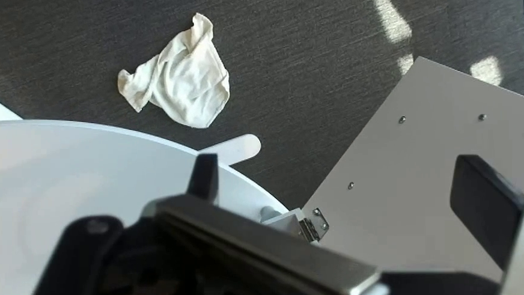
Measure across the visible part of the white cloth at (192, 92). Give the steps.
True span ≈ 26.8 cm
Edges: (161, 51), (213, 120)
Apparent span = √((213 − 161)² + (120 − 51)²) = 86 px
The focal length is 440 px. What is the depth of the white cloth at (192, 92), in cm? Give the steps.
Depth = focal length × true span ÷ apparent span = 440 × 26.8 ÷ 86 = 137.1 cm
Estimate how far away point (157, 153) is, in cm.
60.7
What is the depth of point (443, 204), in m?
0.413
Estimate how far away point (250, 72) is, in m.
1.386
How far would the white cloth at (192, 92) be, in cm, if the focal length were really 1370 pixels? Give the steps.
Depth = focal length × true span ÷ apparent span = 1370 × 26.8 ÷ 86 = 426.9 cm
